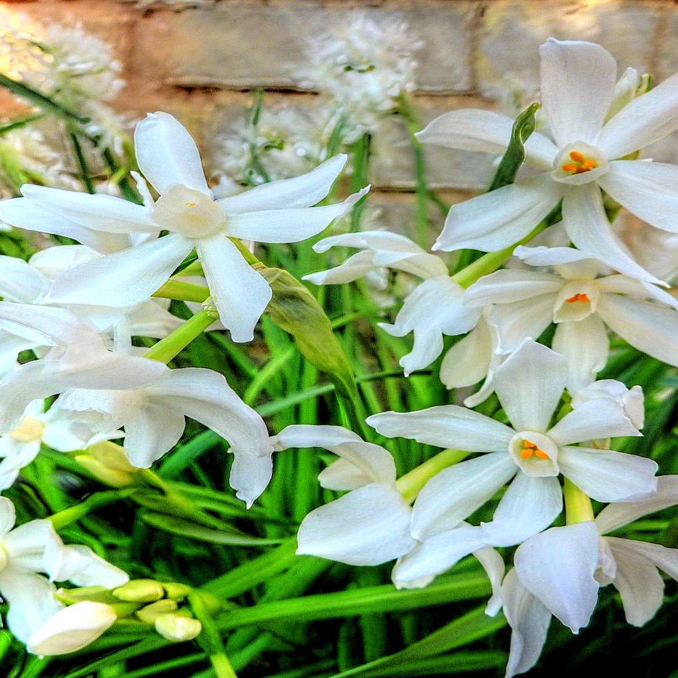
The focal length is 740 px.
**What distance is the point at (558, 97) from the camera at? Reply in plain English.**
Depth: 8.4 centimeters.

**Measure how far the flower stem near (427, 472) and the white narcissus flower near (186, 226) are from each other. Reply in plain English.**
Roughly 4.2 centimeters.

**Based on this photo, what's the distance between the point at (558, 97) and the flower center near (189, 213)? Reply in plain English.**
roughly 4.4 centimeters

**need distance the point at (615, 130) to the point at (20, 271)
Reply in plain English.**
Approximately 7.1 centimeters.

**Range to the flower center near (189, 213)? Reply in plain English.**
Approximately 7.7 centimeters.

